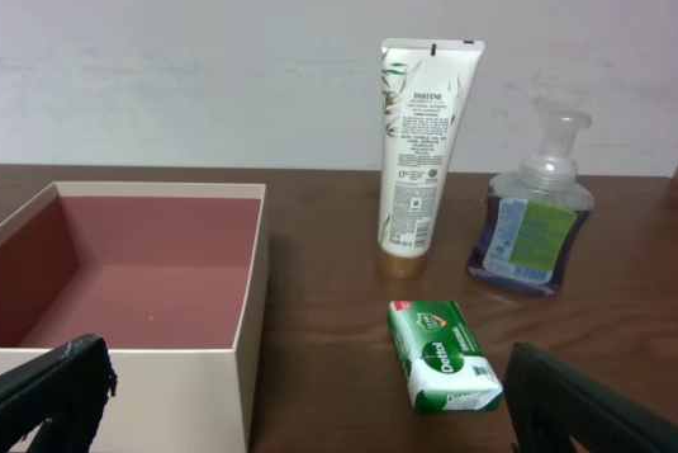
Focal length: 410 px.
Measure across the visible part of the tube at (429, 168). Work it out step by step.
Real size ≈ 17.8 cm
Edge pixels: (428, 246), (432, 40)
Size in the image = √((432 - 428)² + (246 - 40)²) = 206 px
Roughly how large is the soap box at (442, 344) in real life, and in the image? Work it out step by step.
Real size ≈ 8.3 cm
Edge pixels: (430, 302), (461, 410)
Size in the image = √((461 - 430)² + (410 - 302)²) = 112 px
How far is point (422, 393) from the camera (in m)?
0.261
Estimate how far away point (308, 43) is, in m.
0.540
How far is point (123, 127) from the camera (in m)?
0.597
